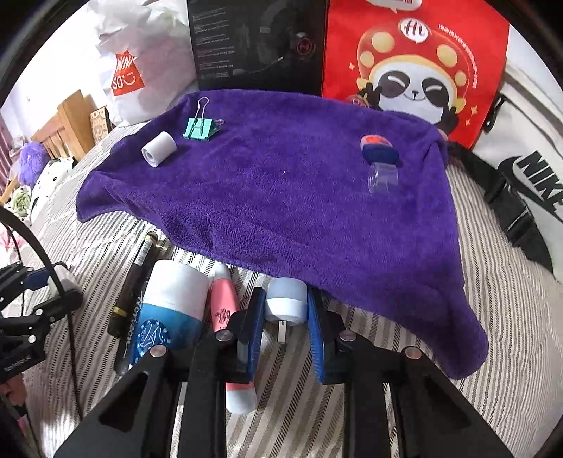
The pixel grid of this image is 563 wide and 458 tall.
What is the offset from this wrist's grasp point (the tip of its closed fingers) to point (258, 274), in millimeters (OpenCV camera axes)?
(-19, -14, 6)

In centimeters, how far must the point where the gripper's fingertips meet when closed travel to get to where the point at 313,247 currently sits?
3.7

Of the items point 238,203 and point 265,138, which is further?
point 265,138

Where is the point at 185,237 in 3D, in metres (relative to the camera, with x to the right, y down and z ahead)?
(-0.066, -0.001, 0.132)

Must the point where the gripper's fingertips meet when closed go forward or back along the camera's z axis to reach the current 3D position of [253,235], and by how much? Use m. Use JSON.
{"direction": "back", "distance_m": 0.022}

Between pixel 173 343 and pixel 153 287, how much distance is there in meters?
0.031

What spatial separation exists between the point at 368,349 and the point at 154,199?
148 mm

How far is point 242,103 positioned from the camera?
0.795 feet

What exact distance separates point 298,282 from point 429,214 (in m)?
0.112

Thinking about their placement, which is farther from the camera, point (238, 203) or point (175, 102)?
point (175, 102)

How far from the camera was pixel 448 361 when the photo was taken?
8.9 centimetres

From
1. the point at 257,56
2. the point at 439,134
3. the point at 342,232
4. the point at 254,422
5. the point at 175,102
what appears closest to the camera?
the point at 254,422

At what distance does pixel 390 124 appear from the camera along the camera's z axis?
0.647ft

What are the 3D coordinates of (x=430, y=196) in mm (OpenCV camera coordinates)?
(117, -35, 145)

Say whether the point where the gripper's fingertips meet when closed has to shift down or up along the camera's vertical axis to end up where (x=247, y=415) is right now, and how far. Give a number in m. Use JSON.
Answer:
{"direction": "down", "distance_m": 0.059}

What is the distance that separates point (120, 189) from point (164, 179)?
0.184 feet

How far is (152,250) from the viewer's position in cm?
13.2

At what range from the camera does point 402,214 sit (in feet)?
0.509

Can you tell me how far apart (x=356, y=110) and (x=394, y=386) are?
0.252 meters

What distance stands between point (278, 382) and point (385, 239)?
0.381 ft

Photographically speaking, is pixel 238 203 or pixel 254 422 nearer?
pixel 254 422

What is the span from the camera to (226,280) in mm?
122

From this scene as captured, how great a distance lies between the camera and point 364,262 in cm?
13.3

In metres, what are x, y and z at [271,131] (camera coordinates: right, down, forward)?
(-0.017, -0.123, 0.226)

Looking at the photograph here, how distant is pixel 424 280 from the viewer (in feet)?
0.333

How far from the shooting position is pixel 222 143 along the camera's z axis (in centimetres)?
21.5

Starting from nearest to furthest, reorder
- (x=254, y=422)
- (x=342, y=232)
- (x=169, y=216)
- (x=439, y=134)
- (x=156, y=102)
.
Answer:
1. (x=254, y=422)
2. (x=169, y=216)
3. (x=342, y=232)
4. (x=439, y=134)
5. (x=156, y=102)
